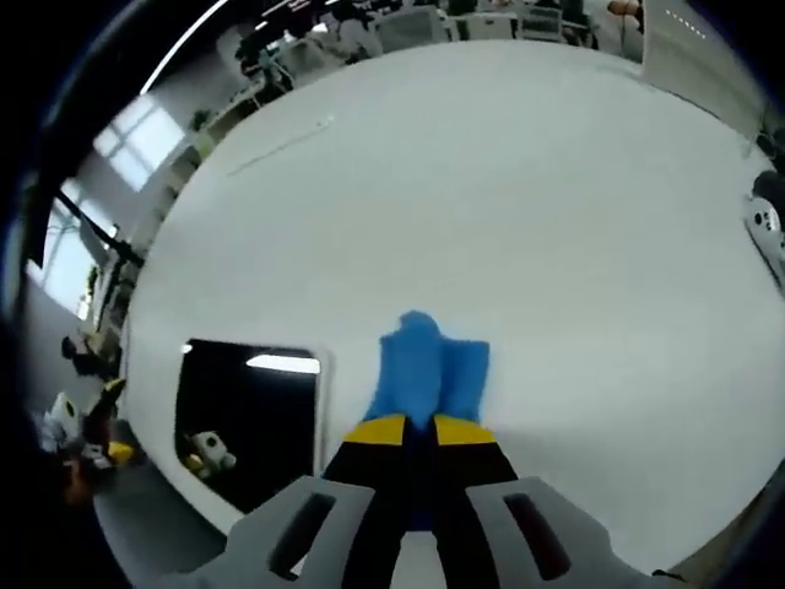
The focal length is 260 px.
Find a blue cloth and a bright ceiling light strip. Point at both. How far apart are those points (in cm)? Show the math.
Blue cloth: pixel (432, 373), depth ≈ 11.1 cm
Bright ceiling light strip: pixel (276, 362), depth ≈ 18.4 cm
Offset across the image ≈ 11.6 cm
Depth offset = 18.4 − 11.1 = 7.3 cm
Straight-line distance = √(offset across the image² + depth offset²) = √(11.6² + 7.3²) = 13.7 cm
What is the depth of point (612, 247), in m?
0.15
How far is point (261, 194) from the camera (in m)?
0.32
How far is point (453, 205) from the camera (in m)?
0.21
